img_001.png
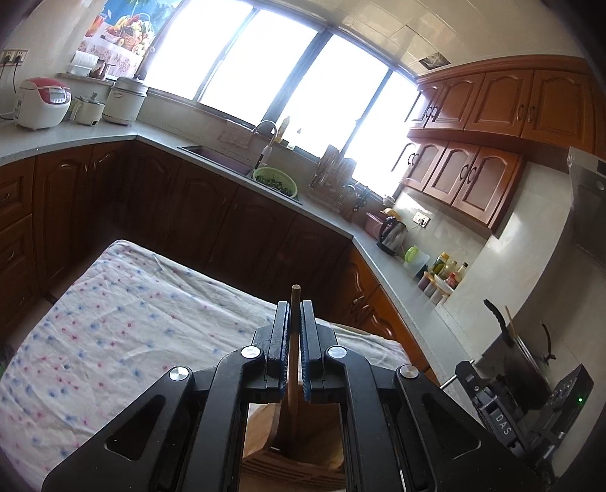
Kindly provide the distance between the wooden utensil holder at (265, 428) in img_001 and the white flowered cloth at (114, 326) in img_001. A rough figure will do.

258 mm

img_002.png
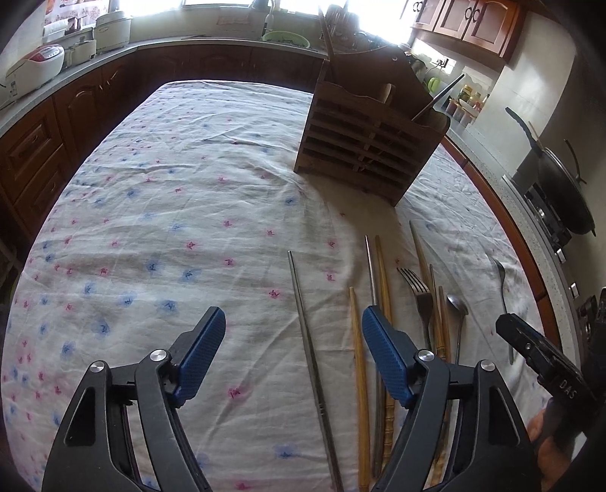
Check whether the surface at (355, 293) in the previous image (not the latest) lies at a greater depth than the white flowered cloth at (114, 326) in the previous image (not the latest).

Yes

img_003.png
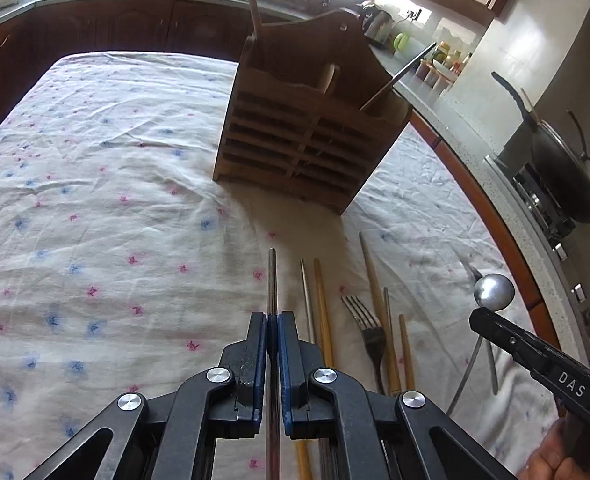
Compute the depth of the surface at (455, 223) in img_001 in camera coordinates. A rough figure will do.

1255 mm

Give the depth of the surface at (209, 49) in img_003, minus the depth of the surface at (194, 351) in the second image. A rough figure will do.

1012 mm

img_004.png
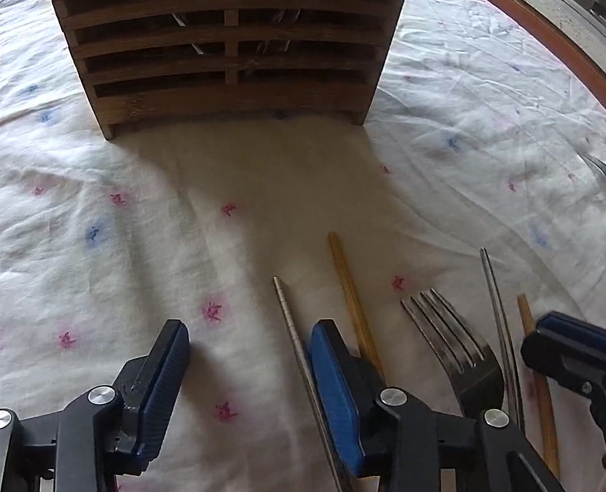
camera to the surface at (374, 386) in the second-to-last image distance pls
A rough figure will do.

200 mm

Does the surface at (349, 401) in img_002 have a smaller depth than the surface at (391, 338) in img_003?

Yes

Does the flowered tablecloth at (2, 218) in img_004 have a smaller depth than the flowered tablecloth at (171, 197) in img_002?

Yes

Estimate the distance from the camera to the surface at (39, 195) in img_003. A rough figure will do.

177 mm

